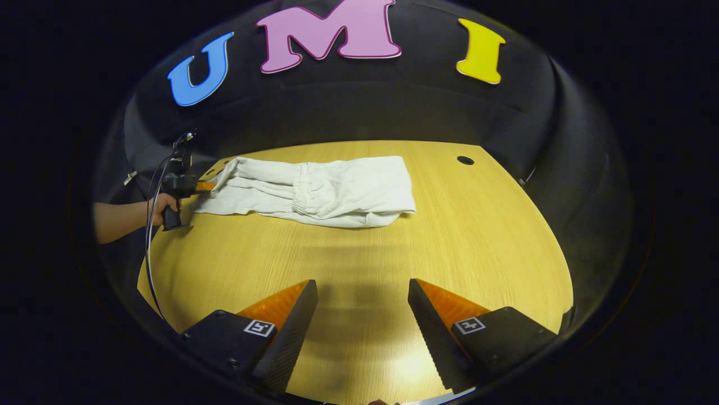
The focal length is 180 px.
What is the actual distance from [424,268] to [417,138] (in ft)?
1.546

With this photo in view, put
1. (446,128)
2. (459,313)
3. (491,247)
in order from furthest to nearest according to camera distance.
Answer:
(446,128) → (491,247) → (459,313)

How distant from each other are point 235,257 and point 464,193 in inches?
20.86

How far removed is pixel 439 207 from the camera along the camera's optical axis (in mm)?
349

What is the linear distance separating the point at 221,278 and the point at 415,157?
0.594 meters

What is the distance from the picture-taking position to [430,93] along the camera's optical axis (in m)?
0.383

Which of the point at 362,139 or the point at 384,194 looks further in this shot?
the point at 362,139

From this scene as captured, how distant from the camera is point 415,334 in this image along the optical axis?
0.589 feet

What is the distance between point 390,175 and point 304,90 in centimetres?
37.3

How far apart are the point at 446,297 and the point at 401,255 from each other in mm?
176

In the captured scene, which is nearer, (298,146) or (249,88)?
(249,88)

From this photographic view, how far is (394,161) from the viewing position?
0.417 meters

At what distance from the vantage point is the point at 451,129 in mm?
487

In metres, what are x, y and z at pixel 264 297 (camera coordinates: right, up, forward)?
(-0.158, -0.167, 0.229)

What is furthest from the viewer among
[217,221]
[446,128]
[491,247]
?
[446,128]

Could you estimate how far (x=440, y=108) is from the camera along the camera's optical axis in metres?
0.423

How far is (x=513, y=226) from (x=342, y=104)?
56.7 cm

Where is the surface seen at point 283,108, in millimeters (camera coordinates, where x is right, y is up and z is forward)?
(-236, 340, 437)

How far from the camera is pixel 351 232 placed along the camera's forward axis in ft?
1.059

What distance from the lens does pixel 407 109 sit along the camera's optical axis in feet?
1.460

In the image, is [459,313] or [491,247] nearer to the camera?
[459,313]

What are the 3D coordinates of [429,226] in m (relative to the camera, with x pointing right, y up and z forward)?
(0.129, -0.041, 0.318)

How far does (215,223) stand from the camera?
0.362m
